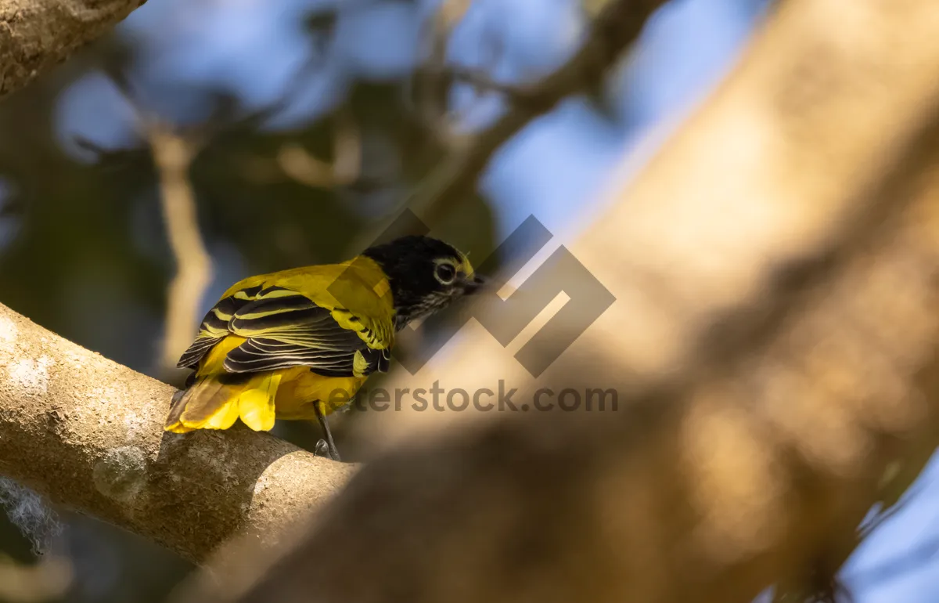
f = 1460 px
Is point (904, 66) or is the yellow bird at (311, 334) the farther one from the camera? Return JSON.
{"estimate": "yellow bird at (311, 334)"}
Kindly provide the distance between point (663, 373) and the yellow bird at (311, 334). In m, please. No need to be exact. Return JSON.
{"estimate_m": 0.35}
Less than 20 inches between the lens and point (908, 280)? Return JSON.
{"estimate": true}
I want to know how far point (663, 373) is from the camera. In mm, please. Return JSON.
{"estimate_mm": 328}
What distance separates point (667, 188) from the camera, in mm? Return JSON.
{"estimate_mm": 339}
